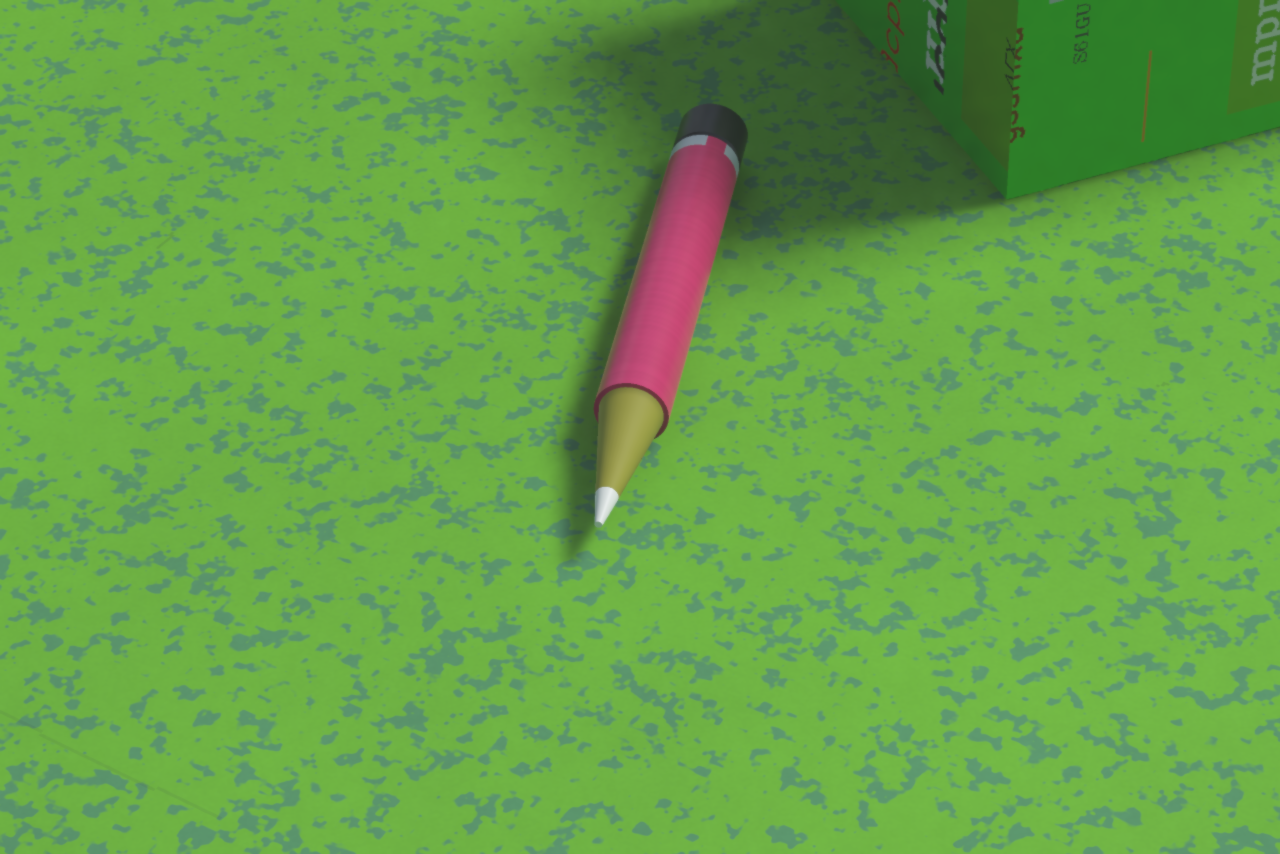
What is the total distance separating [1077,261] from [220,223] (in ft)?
0.451

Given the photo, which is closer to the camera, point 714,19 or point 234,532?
point 234,532

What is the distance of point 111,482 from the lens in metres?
0.550

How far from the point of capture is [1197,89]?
603 mm

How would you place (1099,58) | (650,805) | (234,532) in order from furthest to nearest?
(1099,58), (234,532), (650,805)

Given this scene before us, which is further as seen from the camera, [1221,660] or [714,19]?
[714,19]

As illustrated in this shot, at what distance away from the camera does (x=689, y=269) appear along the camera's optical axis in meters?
0.572

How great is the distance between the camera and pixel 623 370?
21.70 inches

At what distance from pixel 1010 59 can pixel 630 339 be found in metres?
0.080

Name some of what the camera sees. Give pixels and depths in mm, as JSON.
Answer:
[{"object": "marker", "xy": [665, 296], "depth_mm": 565}]

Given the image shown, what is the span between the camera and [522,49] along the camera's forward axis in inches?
25.13

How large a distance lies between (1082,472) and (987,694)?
50 millimetres

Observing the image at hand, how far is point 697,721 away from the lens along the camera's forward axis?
20.04 inches

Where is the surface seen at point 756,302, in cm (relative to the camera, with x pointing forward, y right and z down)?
(58.2, 1.8, -1.9)

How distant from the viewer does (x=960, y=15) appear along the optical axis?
599 mm

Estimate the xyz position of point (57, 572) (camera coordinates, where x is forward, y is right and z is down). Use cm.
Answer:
(53.5, -8.4, 2.1)

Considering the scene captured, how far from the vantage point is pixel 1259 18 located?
1.967 ft

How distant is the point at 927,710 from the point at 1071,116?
127 mm
